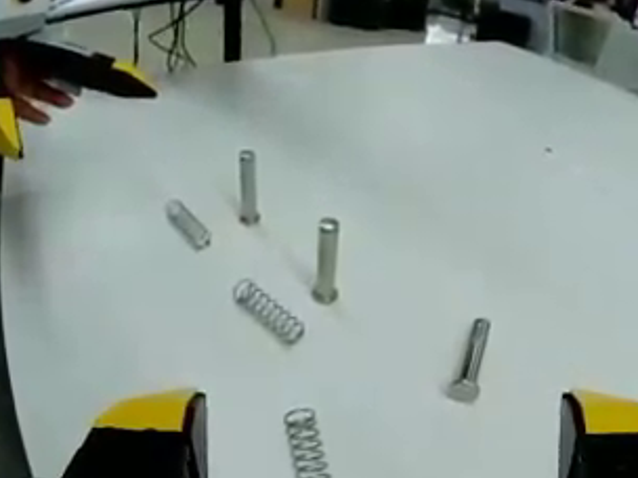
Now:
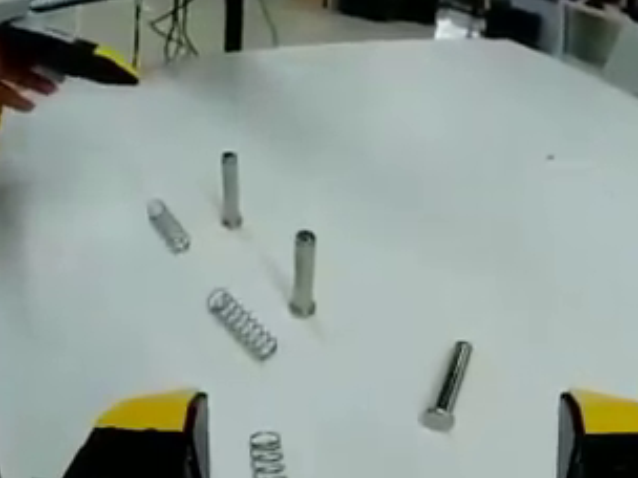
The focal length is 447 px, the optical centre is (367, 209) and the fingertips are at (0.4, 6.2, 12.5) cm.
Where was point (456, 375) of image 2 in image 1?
[476, 349]
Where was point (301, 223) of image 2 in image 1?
[322, 213]
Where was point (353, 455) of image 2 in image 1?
[383, 429]
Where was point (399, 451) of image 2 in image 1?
[424, 424]
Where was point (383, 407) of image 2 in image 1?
[405, 386]
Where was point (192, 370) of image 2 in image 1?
[216, 360]
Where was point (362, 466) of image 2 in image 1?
[392, 439]
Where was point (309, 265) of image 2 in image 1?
[332, 252]
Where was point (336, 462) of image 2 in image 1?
[368, 436]
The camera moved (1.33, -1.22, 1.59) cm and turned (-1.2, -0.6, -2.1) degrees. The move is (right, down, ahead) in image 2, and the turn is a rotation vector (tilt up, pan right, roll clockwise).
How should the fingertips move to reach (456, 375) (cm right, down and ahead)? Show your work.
In image 1: (476, 349)
Lens distortion: too large to triangulate
Estimated depth ≈ 23.2 cm
Right of the camera ≈ 4.9 cm
Down from the camera ≈ 9.2 cm
From the fingertips = (right, down, depth) − fingertips = (4.9, 9.2, 23.2) − (0.4, 6.2, 12.5) = (4.5, 3.0, 10.7) cm
If I closed now, would that point be between the fingertips? no
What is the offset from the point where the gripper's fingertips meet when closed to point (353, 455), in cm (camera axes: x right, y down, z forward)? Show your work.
In image 1: (383, 429)
Lens distortion: too large to triangulate
Estimated depth ≈ 19.3 cm
Right of the camera ≈ -0.7 cm
Down from the camera ≈ 11.9 cm
From the fingertips = (right, down, depth) − fingertips = (-0.7, 11.9, 19.3) − (0.4, 6.2, 12.5) = (-1.1, 5.7, 6.8) cm
If I closed now, would that point be between the fingertips? no
